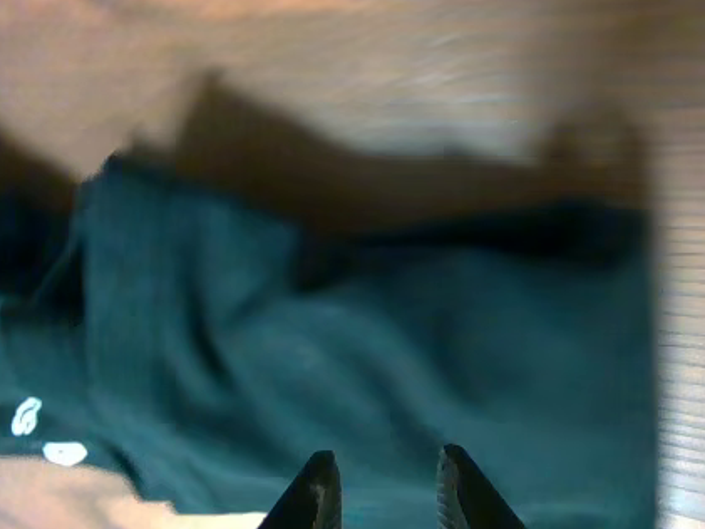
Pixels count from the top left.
**Question:** Does the garment near (225, 344) lie left or right of the jaws?
**Answer:** left

**Question:** Distance the end effector must still advance to come level with the garment near (225, 344), in m?
**Answer:** 0.083 m

